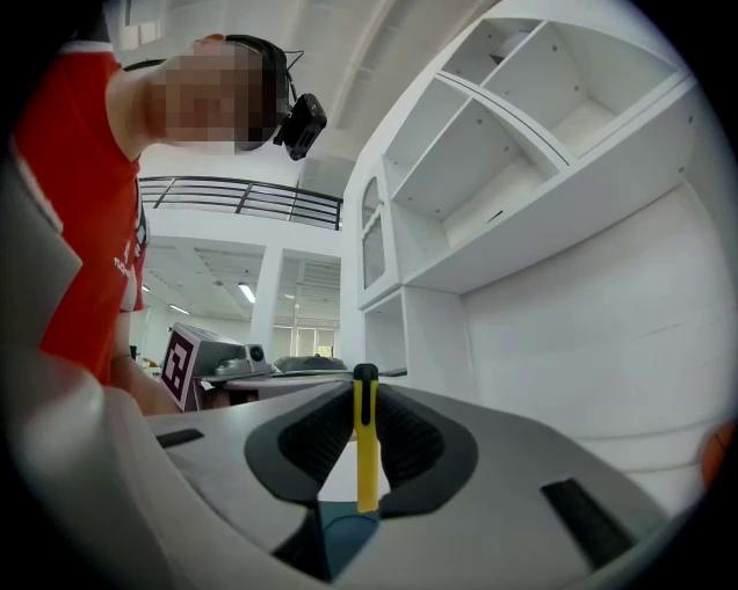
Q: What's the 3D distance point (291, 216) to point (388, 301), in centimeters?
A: The estimated distance from point (388, 301) to point (291, 216) is 256.0 cm.
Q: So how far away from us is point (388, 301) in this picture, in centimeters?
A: The range from the camera to point (388, 301) is 51.3 cm.
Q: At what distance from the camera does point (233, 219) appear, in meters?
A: The range from the camera to point (233, 219) is 1.771 m.
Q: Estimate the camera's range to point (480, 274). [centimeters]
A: Point (480, 274) is at a depth of 37.4 cm.
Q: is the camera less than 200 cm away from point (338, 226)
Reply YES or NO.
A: NO
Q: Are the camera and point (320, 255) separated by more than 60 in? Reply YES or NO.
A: YES
